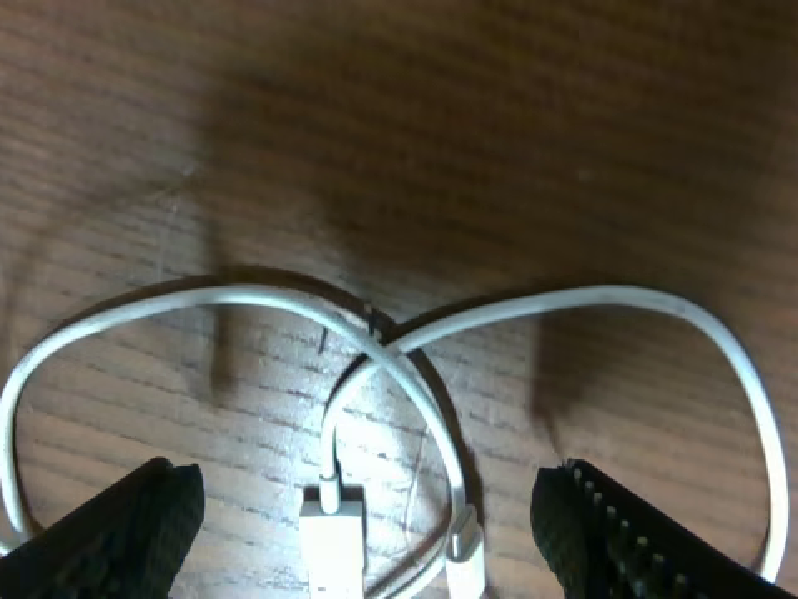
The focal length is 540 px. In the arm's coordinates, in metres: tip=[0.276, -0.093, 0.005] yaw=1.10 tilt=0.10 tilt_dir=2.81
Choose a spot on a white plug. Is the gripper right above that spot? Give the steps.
White plug: pixel (330, 531)
Spot straight below the gripper: (366, 439)
Gap right in the picture ≈ -0.007 m
Gap up in the picture ≈ -0.023 m
Picture right, in the arm's axes = (cos(yaw), sin(yaw)) = (cos(1.10), sin(1.10)) = (0.454, 0.891)
Picture up, in the arm's axes = (-sin(yaw), cos(yaw)) = (-0.891, 0.454)
Move = gap right × picture right + gap up × picture up = -0.007 × (0.454, 0.891) + (-0.023) × (-0.891, 0.454) = (0.017, -0.017) m
Target = tip + move = (0.276, -0.093) + (0.017, -0.017) = (0.293, -0.110) m
Distance to move = √(0.017² + (-0.017)²) = 0.024 m
Lined up (within 0.02 m)? 0.024 ≥ 0.02, so no
